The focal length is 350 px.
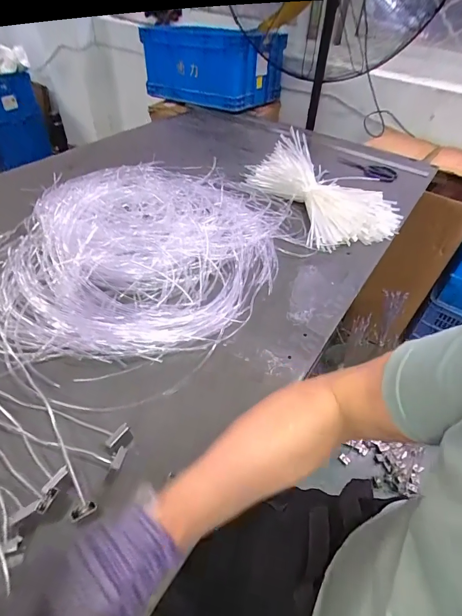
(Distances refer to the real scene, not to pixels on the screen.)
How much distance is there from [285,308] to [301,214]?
0.333 m

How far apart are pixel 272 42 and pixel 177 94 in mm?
450

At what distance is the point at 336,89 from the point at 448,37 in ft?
1.562

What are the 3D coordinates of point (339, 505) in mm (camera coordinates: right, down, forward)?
(138, 250, 442)

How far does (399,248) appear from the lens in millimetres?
1214

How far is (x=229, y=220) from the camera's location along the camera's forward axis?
0.781 m

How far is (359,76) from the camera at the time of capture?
1217 millimetres

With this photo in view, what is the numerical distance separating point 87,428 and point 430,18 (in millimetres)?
1465

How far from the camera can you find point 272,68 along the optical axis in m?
1.395

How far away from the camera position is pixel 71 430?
0.477 metres

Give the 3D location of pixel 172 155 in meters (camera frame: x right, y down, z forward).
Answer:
(-0.235, -0.611, 1.395)

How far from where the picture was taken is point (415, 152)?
5.053ft

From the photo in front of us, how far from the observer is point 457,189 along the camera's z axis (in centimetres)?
115.6

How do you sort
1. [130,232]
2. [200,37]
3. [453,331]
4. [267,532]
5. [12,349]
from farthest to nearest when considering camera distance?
[200,37] > [130,232] > [12,349] > [267,532] > [453,331]

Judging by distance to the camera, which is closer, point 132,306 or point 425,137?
point 132,306

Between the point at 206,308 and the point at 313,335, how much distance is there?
0.665 feet

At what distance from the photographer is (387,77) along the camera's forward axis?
1396 mm

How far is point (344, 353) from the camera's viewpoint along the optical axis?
3.712 ft

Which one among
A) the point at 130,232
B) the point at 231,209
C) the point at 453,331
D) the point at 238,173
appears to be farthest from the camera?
the point at 238,173

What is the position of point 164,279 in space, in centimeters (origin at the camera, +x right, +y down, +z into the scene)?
(-12.6, -5.4, 66.3)

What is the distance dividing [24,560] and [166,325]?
344 millimetres

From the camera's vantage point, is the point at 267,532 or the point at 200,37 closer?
the point at 267,532

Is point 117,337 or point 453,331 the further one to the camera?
point 117,337
